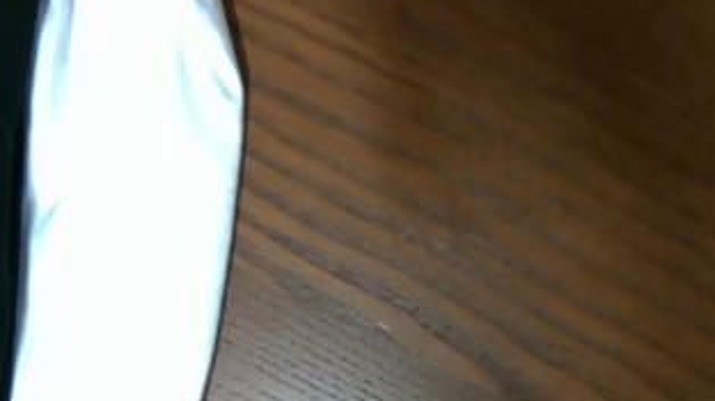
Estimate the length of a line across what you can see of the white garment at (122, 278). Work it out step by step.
Real size ≈ 5.8 cm
Edges: (27, 269), (223, 288)
Apparent size = sqrt((223 - 27)^2 + (288 - 269)^2) = 197 px
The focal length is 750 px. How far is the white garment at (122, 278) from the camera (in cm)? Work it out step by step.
Distance from the camera = focal length * real size / apparent size = 750 * 5.8 / 197 = 22.1 cm
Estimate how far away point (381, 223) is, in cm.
23.2
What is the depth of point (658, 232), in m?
0.233
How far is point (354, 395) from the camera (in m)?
0.238
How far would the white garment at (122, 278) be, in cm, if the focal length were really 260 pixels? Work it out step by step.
Distance from the camera = focal length * real size / apparent size = 260 * 5.8 / 197 = 7.7 cm
